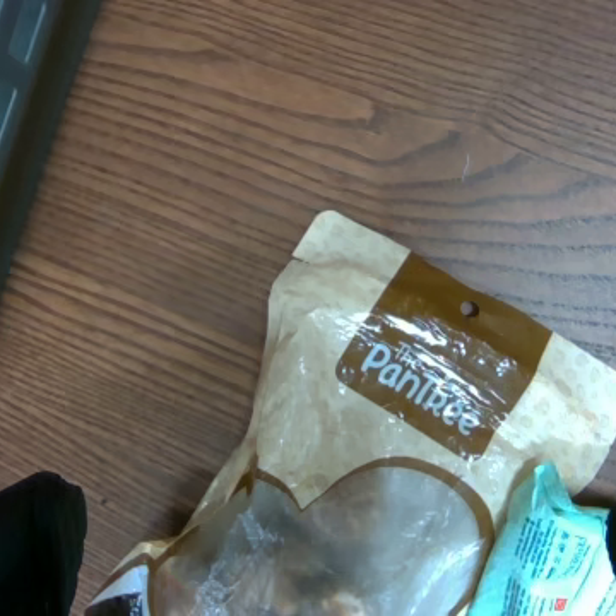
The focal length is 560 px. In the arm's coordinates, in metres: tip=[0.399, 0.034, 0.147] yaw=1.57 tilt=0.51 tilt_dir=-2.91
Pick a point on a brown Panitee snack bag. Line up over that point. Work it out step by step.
Brown Panitee snack bag: pixel (425, 394)
Going straight down, the gripper lands at: (379, 407)
Offset right in the picture ≈ 0.018 m
Offset up in the picture ≈ 0.005 m
Picture right, in the arm's axes = (cos(yaw), sin(yaw)) = (cos(1.57), sin(1.57)) = (0.001, 1.000)
Picture up, in the arm's axes = (-sin(yaw), cos(yaw)) = (-1.000, 0.001)
Move = offset right * picture right + offset up * picture up = 0.018 * (0.001, 1.000) + 0.005 * (-1.000, 0.001) = (-0.005, 0.018) m
Target = tip + move = (0.399, 0.034) + (-0.005, 0.018) = (0.394, 0.052) m
Distance to move = sqrt((-0.005)^2 + 0.018^2) = 0.019 m
Lined up already (within 0.02 m)? 0.019 < 0.02, so yes
